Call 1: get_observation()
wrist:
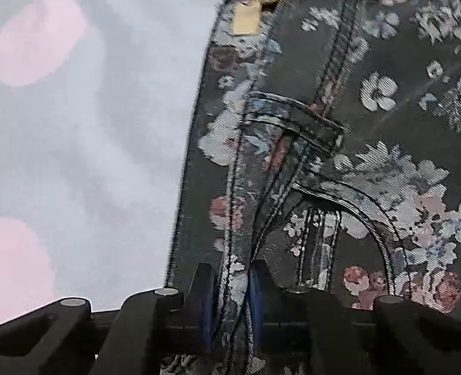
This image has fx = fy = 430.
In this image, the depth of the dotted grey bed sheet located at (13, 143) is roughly 24.5 cm.
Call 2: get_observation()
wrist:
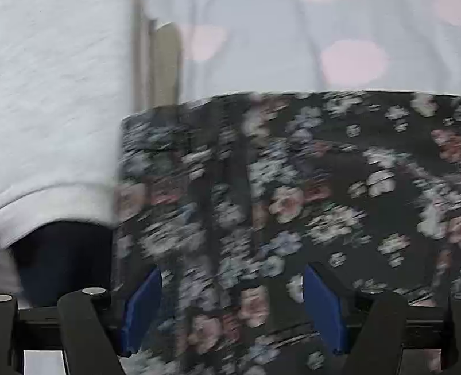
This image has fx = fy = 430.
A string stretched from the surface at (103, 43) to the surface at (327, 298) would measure 26.2 cm.
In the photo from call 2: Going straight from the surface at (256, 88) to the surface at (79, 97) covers 18.3 cm.
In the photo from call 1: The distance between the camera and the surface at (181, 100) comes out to 22.7 cm.
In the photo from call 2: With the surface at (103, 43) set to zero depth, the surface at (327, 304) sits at -19.2 cm.
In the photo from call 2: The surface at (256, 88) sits 39.7 cm from the camera.
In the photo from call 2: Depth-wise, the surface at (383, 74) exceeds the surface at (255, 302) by 14.2 cm.
